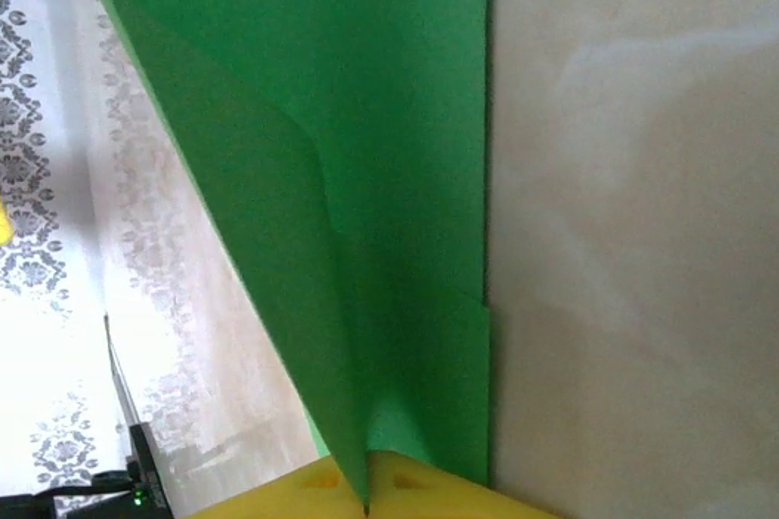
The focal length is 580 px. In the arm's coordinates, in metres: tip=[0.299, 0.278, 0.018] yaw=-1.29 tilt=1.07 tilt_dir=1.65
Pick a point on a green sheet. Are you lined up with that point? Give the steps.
Green sheet: pixel (303, 36)
Where the gripper would land, going straight down: (422, 462)
Gap right in the image ~ -0.011 m
Gap up in the image ~ 0.068 m
Image right, in the arm's axes = (cos(yaw), sin(yaw)) = (cos(-1.29), sin(-1.29)) = (0.277, -0.961)
Image up, in the arm's axes = (-sin(yaw), cos(yaw)) = (0.961, 0.277)
Move = gap right * image right + gap up * image up = -0.011 * (0.277, -0.961) + 0.068 * (0.961, 0.277) = (0.062, 0.029) m
Goal = tip + move = (0.299, 0.278) + (0.062, 0.029) = (0.361, 0.307) m
Length of the move = sqrt(0.062**2 + 0.029**2) = 0.068 m
Lined up (within 0.02 m)? 0.068 >= 0.02, so no
